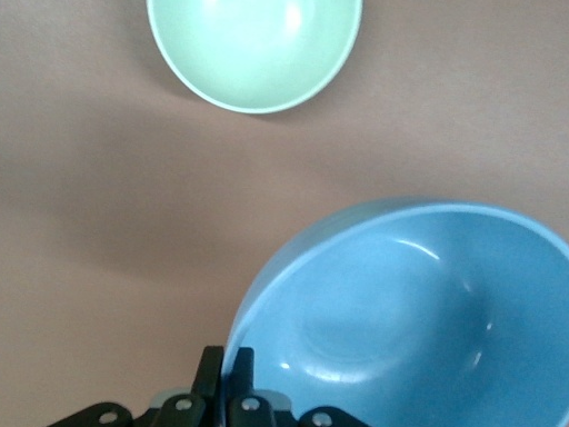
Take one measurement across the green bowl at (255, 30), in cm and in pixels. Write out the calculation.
Physical span ~ 13.3 cm
Opposite edges: (153, 33), (356, 33)
Span in the image = 356 - 153 = 203 px
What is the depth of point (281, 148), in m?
0.356
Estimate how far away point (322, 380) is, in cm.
19.5
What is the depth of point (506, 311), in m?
0.168
